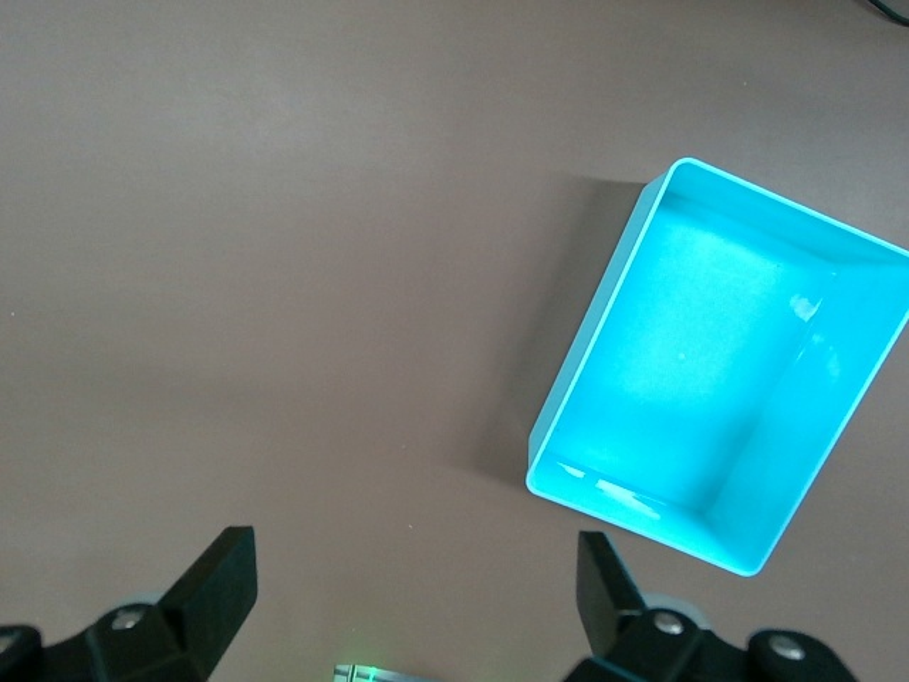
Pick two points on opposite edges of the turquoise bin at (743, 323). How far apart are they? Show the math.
True span ~ 32.4 cm
Edge pixels: (646, 535), (797, 205)
Apparent span = sqrt((797 - 646)**2 + (535 - 205)**2) = 363 px
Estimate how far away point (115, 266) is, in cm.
58.2
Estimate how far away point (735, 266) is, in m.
0.561
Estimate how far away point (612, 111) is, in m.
0.537
